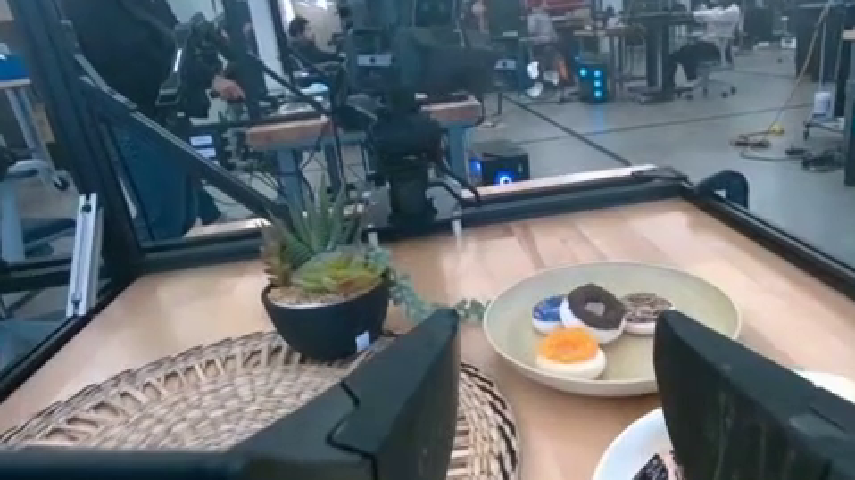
Query: Should you shift left or right to be lined up with the mini donuts located at (579, 338)?
Result: Looks like right.
Query: Advance the TCP 0.2 metres along its approach direction: would it remain short of the mini donuts located at (579, 338)? Answer yes or no.
Result: Yes
